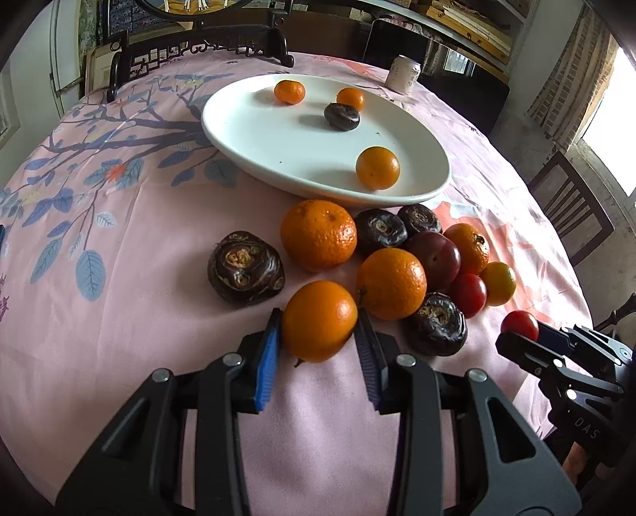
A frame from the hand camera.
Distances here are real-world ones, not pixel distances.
spatial distance the spot at pixel (372,136) to the spot at pixel (462,187) = 0.13 metres
depth reading for the spot at pixel (342,87) = 0.29 metres
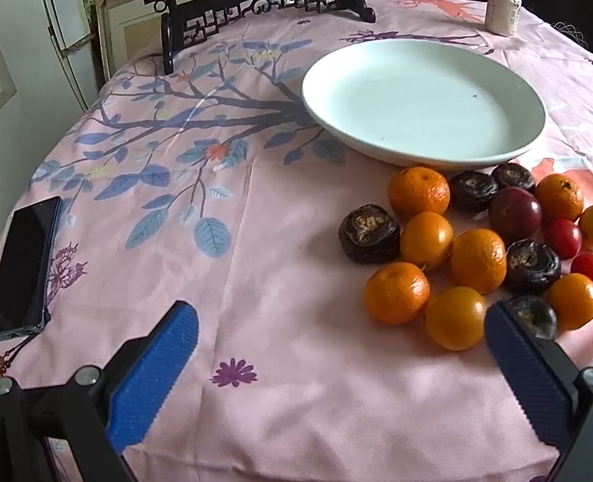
spatial distance the spot at pixel (281,210) to the spot at pixel (241,82) = 0.25 metres
depth reading for the spot at pixel (241,82) = 0.43 metres
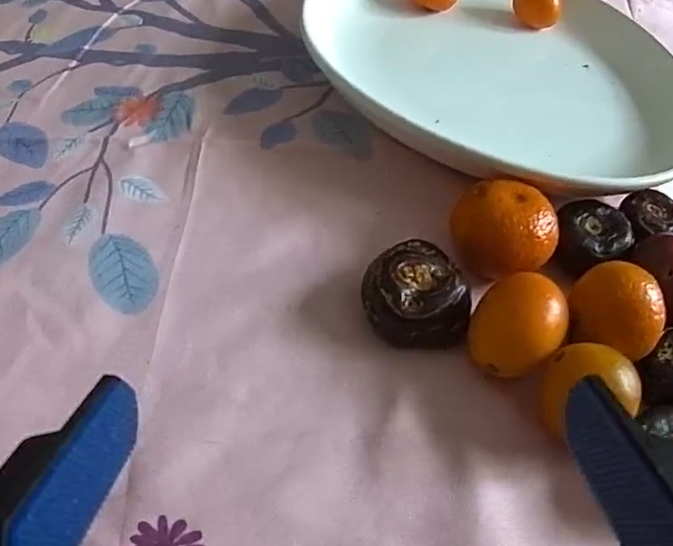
spatial distance the spot at pixel (121,100) to the spot at pixel (534,264) = 0.23 metres
depth reading for the spot at pixel (121,100) = 0.28 metres
